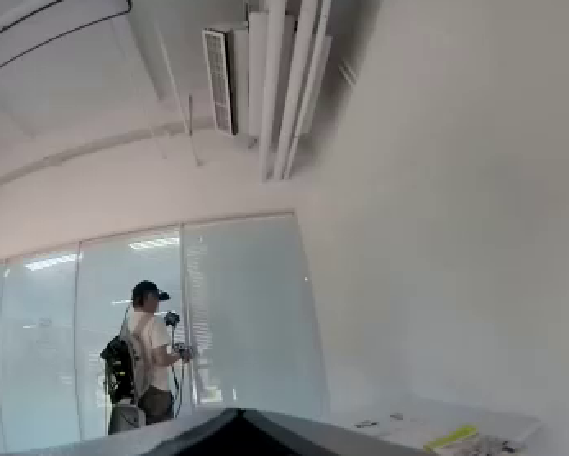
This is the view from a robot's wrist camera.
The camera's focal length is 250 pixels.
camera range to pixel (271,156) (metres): 2.33
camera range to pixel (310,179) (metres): 2.55
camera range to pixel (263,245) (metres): 2.16
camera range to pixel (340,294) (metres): 1.84
